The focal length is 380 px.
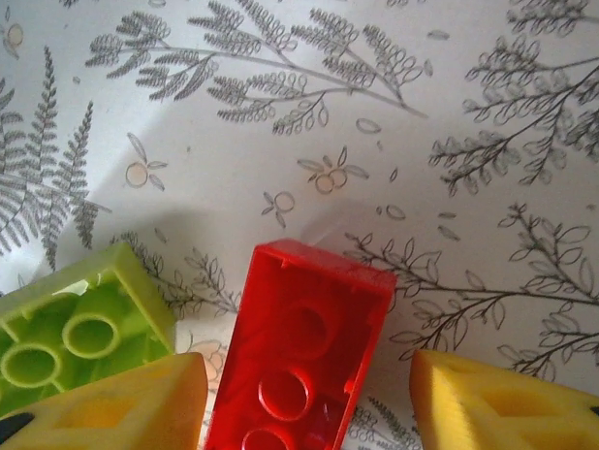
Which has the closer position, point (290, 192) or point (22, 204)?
point (290, 192)

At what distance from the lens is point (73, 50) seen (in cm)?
12.9

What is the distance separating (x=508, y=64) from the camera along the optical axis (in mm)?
88

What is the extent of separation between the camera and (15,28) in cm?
13.7

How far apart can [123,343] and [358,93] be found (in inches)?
3.67

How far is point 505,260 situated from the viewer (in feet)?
0.296

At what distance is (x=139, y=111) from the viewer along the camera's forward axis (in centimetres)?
12.2

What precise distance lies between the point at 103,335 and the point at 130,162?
0.055 meters

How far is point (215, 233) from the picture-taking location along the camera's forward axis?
115 millimetres

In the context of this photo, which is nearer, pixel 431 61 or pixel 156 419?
pixel 156 419

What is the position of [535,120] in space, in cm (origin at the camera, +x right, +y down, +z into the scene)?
(5.5, -2.4, 8.6)

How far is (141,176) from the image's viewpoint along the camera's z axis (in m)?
0.123

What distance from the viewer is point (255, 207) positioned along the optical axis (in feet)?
0.362

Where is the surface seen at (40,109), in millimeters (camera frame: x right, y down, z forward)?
(-93, -41, 135)

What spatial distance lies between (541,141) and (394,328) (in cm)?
5.8

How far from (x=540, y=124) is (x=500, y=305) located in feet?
0.143

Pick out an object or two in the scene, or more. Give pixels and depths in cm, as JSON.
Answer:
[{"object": "upturned green brick", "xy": [59, 334], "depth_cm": 10.2}, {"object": "upturned red brick", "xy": [301, 363], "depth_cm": 8.6}]

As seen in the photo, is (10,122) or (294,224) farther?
(10,122)
